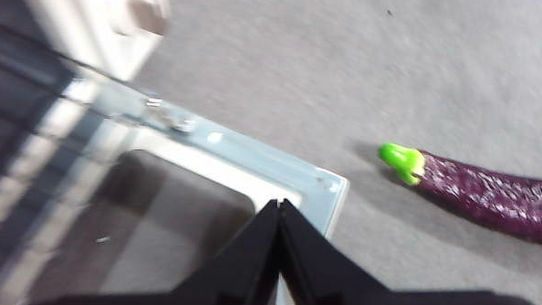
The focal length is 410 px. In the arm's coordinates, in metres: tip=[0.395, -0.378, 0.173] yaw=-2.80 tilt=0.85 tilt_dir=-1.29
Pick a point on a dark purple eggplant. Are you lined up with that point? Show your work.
Dark purple eggplant: pixel (500, 195)
Where the gripper would land if lowered straight down: (264, 292)
Error right in the image ≈ 0.155 m
Error up in the image ≈ 0.059 m
Image right, in the arm's axes = (cos(yaw), sin(yaw)) = (cos(-2.80), sin(-2.80)) = (-0.942, -0.335)
Image up, in the arm's axes = (-sin(yaw), cos(yaw)) = (0.335, -0.942)
Move = error right * image right + error up * image up = 0.155 * (-0.942, -0.335) + 0.059 * (0.335, -0.942) = (-0.126, -0.108) m
Goal = tip + move = (0.395, -0.378) + (-0.126, -0.108) = (0.269, -0.486) m
Distance to move = sqrt((-0.126)^2 + (-0.108)^2) = 0.166 m
Lined up (within 0.02 m)? 0.166 >= 0.02, so no
